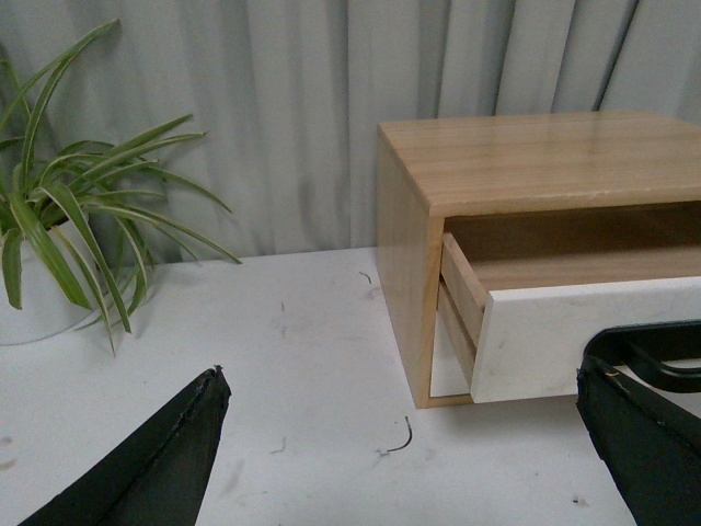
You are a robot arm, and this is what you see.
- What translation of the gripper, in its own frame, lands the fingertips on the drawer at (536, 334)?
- right by 0.094 m, down by 0.083 m, forward by 0.114 m
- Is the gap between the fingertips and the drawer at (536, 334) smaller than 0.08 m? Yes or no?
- no
